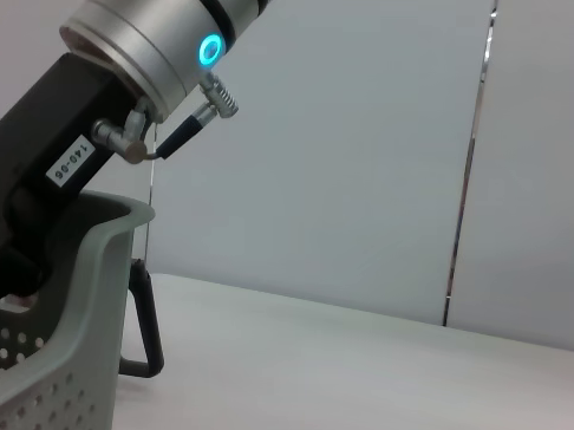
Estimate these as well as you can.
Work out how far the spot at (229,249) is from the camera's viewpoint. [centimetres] Roughly 92.1 centimetres.
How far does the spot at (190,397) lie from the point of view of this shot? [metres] It's roughly 0.578 metres from the lens.
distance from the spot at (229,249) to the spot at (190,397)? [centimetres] It's about 35.8 centimetres.
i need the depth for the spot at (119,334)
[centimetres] Its depth is about 30.3 centimetres.
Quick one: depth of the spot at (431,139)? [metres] Roughly 0.845 metres.
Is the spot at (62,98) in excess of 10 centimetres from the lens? yes
